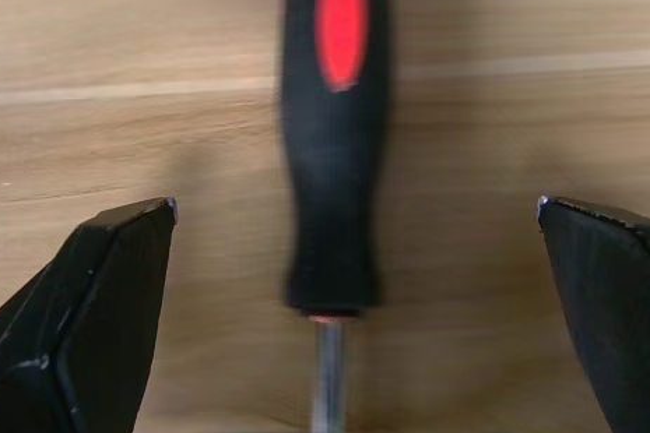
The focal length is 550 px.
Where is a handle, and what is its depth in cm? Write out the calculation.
Pixel: (334, 76)
Opposite edges: (282, 108), (386, 111)
Apparent span = sqrt((386 - 282)^2 + (111 - 108)^2) = 104 px
Real span: about 2.1 cm
Distance = focal length * real span / apparent span = 550 * 2.1 / 104 = 11.1 cm
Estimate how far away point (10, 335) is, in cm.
6.3
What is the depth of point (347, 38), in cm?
11.1
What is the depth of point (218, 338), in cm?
11.3
